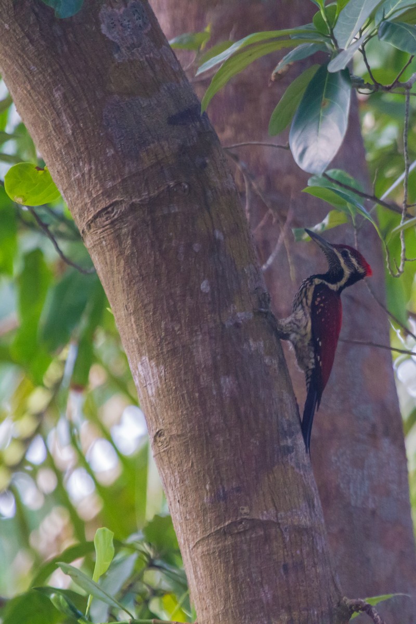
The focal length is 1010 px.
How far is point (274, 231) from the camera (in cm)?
130.9
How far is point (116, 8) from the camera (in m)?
0.995
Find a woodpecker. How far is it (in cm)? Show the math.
Position in the image: (320, 321)
Endpoints: (307, 450), (337, 244)
Span in the image = √((337 − 307)² + (450 − 244)²) = 208 px
Actual span ≈ 28.3 cm
Depth = focal length × actual span / span in the image = 1010 × 28.3 / 208 = 137.4 cm
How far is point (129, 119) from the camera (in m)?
0.971
